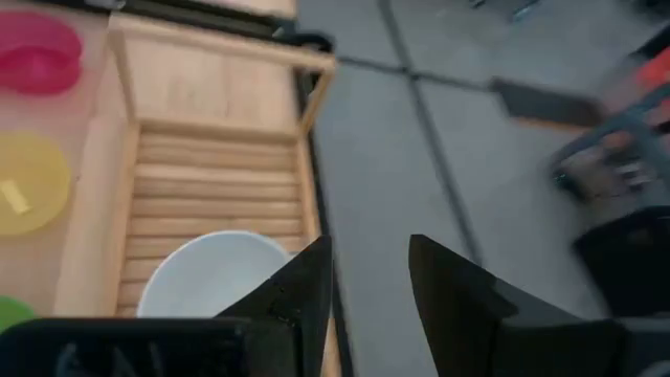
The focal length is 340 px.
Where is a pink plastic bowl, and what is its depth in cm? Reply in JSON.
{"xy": [40, 43], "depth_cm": 48.0}
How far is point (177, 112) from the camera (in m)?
0.514
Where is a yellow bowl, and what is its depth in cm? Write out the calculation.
Pixel: (34, 163)
Endpoints: (35, 134), (35, 229)
Apparent span = 229 − 134 = 95 px
Physical span ≈ 11.2 cm
Distance = focal length × physical span ÷ apparent span = 340 × 11.2 ÷ 95 = 40.1 cm
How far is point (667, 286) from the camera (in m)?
1.626
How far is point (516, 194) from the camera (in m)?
2.087
